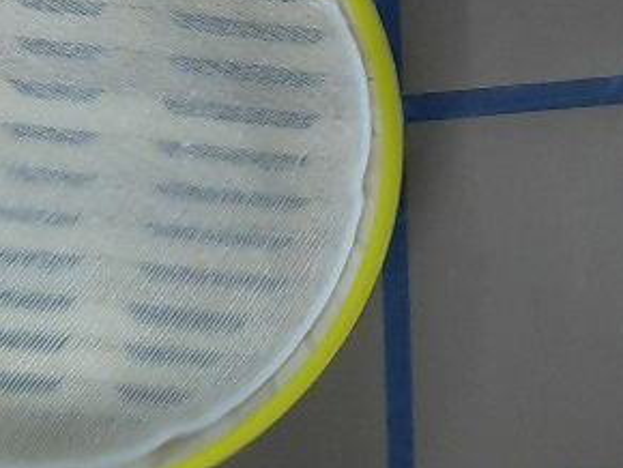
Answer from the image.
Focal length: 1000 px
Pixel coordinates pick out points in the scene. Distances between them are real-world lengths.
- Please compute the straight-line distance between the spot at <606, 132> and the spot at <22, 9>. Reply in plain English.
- ~211 mm
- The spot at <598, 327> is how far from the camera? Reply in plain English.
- 392 mm from the camera.
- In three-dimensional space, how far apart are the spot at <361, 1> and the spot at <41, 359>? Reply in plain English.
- Just about 162 mm.
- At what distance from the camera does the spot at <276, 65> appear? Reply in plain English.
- Close to 325 mm.
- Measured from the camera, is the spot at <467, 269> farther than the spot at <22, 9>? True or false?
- True
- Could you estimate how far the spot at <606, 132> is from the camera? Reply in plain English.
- 374 mm.
